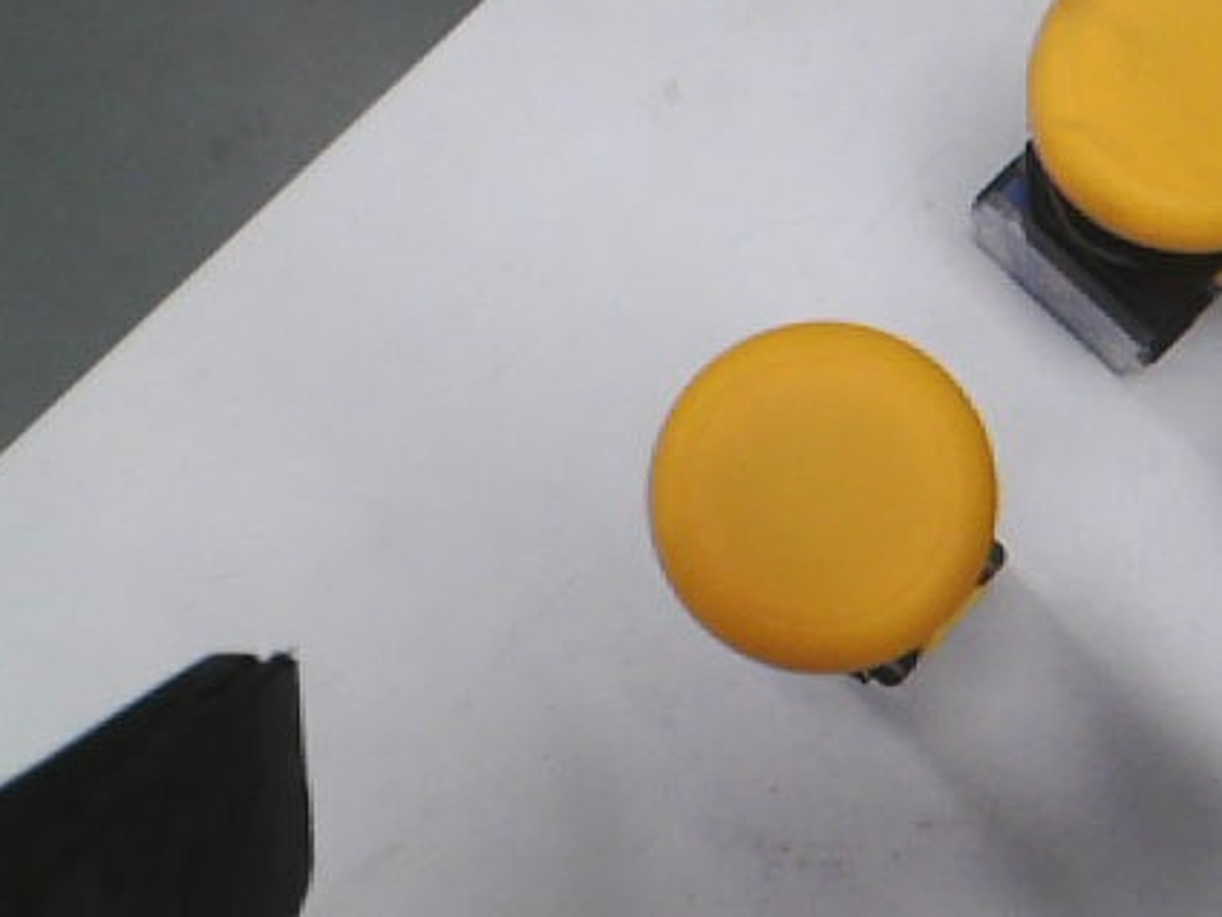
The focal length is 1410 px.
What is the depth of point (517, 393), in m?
0.232
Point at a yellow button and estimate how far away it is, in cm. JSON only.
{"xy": [822, 462], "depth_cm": 15.1}
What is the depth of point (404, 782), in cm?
22.2
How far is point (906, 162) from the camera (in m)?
0.234
